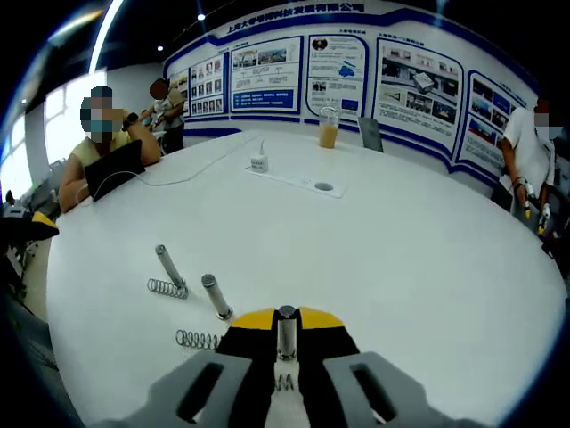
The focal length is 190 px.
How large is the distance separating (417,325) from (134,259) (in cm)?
37.6

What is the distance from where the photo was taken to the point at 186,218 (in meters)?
0.292

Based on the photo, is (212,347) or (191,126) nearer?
(212,347)

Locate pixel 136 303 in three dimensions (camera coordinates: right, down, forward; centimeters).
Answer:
(-17.6, 9.7, 14.9)

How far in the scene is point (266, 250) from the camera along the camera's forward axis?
242mm

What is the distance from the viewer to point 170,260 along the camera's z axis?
0.161 metres

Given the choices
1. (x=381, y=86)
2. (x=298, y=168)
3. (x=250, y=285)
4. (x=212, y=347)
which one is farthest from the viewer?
(x=381, y=86)

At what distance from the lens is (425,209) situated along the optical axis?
360 mm

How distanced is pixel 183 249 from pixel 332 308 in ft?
0.676

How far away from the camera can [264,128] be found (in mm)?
2360

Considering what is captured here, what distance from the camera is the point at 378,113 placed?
155.3 centimetres

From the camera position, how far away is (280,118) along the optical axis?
7.075 ft

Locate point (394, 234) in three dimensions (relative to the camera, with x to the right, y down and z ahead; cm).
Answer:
(18.0, 2.3, 28.0)

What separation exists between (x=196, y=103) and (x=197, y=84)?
0.400 meters

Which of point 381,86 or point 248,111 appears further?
point 248,111

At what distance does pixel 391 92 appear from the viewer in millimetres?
1342

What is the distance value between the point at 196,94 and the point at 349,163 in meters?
3.492

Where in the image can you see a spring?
(285,382)
